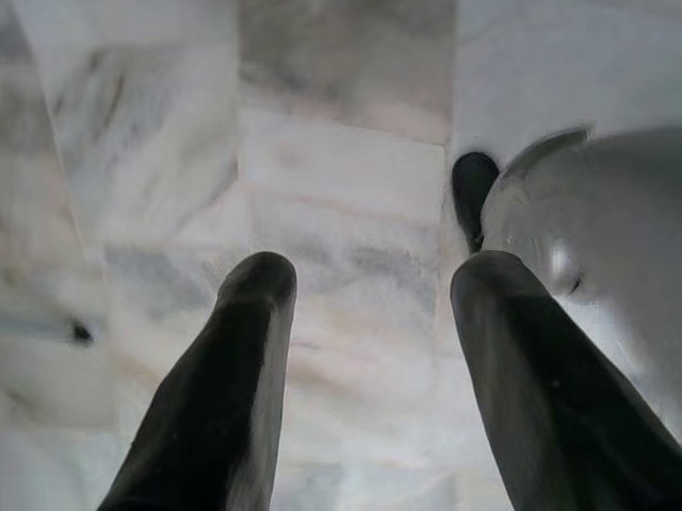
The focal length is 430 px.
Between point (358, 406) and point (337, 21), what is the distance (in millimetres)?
535

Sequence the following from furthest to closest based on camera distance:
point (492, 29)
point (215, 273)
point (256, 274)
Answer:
1. point (215, 273)
2. point (492, 29)
3. point (256, 274)

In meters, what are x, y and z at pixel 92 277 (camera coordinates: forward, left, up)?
(0.686, 0.404, -0.028)

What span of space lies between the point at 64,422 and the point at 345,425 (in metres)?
0.55

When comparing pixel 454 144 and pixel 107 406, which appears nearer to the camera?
pixel 454 144

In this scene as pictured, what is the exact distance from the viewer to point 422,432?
63.4 cm

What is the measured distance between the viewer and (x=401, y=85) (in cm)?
54.9

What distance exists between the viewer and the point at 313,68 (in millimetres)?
561

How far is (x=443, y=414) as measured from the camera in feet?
2.05

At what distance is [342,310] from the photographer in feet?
2.04

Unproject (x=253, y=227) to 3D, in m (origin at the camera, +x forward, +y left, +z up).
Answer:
(0.616, 0.128, 0.047)

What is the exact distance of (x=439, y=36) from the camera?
20.92 inches

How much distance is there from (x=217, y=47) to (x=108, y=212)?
0.30 m

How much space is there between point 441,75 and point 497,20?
0.09 m

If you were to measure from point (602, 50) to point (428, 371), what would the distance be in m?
0.47

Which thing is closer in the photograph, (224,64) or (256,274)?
(256,274)

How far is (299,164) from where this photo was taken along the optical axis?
58.8 centimetres

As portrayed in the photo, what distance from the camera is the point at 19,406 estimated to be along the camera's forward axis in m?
0.80

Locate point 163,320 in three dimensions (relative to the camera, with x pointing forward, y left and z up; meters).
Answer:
(0.670, 0.281, -0.096)

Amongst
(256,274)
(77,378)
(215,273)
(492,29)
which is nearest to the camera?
(256,274)

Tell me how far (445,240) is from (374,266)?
0.10 meters

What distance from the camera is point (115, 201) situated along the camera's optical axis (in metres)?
0.65
